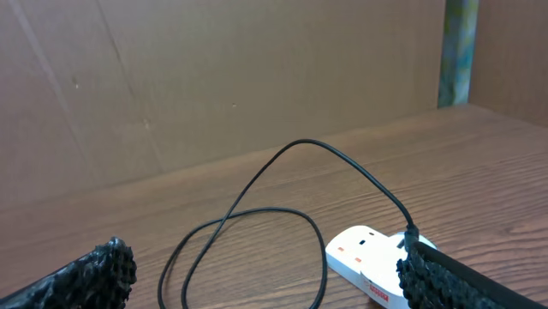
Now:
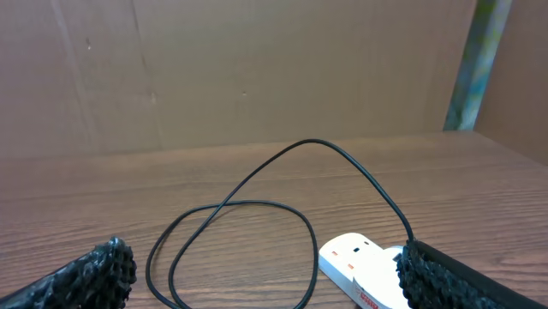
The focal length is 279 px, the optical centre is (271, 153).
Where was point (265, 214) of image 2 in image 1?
[270, 220]
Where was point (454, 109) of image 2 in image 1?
[445, 85]
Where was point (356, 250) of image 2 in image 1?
[362, 242]
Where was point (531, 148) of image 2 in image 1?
[528, 111]
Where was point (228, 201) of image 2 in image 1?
[231, 213]
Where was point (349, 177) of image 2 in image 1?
[349, 170]
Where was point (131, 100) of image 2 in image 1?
[125, 130]
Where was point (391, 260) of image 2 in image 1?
[396, 247]
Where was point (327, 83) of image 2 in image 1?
[313, 81]
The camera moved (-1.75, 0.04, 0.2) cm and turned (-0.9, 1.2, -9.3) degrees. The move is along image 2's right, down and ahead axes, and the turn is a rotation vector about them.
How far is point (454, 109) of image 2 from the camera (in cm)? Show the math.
Match in image 1: (445, 85)
Lens distortion: small
Without the rotation = (445, 85) rotated by (0.9, -1.2, 9.3) degrees = (446, 110)
Shift in x = 446 - 454 = -8 px, too small to triangulate
Depth ≈ 68.2 cm
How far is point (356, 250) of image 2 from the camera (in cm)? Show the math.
Match in image 1: (362, 242)
Lens distortion: small
Without the rotation = (362, 242) rotated by (0.9, -1.2, 9.3) degrees = (340, 250)
Shift in x = 340 - 356 = -16 px
Pixels from centre = 340 - 271 = 69 px
Depth = (focal length × move right - pixels from centre × move ahead) / shift = (279 × (-1.75) - 69 × 0.2) / (-16) = (-488.25 - 13.8) / (-16) = -502.05 / (-16) = 31.4 cm
